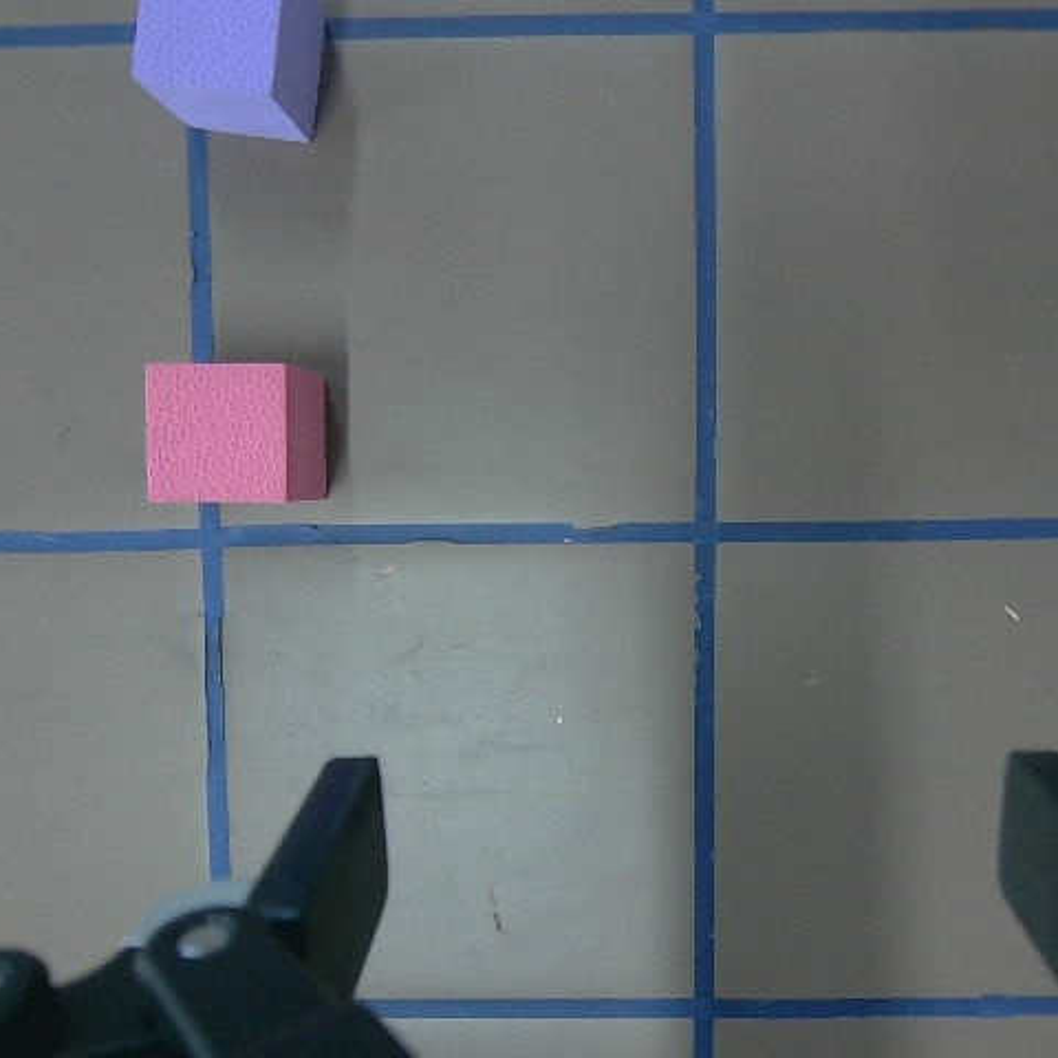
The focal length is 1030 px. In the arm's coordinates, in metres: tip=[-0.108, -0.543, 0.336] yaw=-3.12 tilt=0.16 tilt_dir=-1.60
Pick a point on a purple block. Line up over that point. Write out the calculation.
Purple block: pixel (228, 67)
Where the gripper would land: (653, 570)
Offset right in the picture: about -0.173 m
Offset up in the picture: about 0.217 m
Picture right, in the arm's axes = (cos(yaw), sin(yaw)) = (cos(-3.12), sin(-3.12)) = (-1.000, -0.022)
Picture up, in the arm's axes = (-sin(yaw), cos(yaw)) = (0.022, -1.000)
Move = offset right * picture right + offset up * picture up = -0.173 * (-1.000, -0.022) + 0.217 * (0.022, -1.000) = (0.178, -0.213) m
Goal = tip + move = (-0.108, -0.543) + (0.178, -0.213) = (0.070, -0.756) m
Length of the move = sqrt(0.178^2 + (-0.213)^2) = 0.278 m
Lined up already (within 0.02 m)? 0.278 >= 0.02, so no
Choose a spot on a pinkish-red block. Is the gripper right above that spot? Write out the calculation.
Pinkish-red block: pixel (232, 433)
Where the gripper would land: (653, 570)
Offset right in the picture: about -0.180 m
Offset up in the picture: about 0.067 m
Picture right, in the arm's axes = (cos(yaw), sin(yaw)) = (cos(-3.12), sin(-3.12)) = (-1.000, -0.022)
Picture up, in the arm's axes = (-sin(yaw), cos(yaw)) = (0.022, -1.000)
Move = offset right * picture right + offset up * picture up = -0.180 * (-1.000, -0.022) + 0.067 * (0.022, -1.000) = (0.181, -0.063) m
Goal = tip + move = (-0.108, -0.543) + (0.181, -0.063) = (0.073, -0.606) m
Length of the move = sqrt(0.181^2 + (-0.063)^2) = 0.192 m
Lined up (within 0.02 m)? 0.192 >= 0.02, so no
